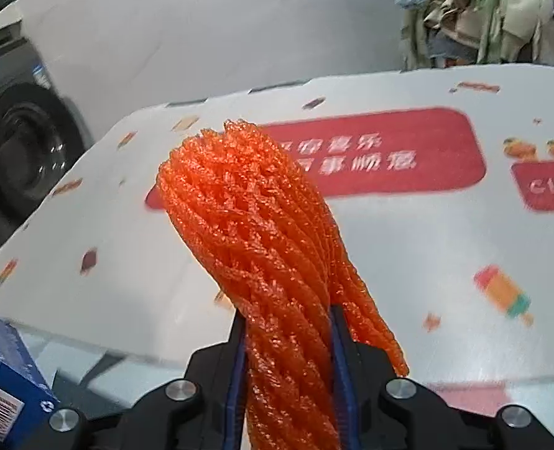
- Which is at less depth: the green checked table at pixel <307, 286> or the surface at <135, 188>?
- No green checked table in view.
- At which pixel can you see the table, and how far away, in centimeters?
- <506, 261>, 23.3 cm
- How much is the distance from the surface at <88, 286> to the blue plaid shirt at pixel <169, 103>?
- Blue plaid shirt not visible.
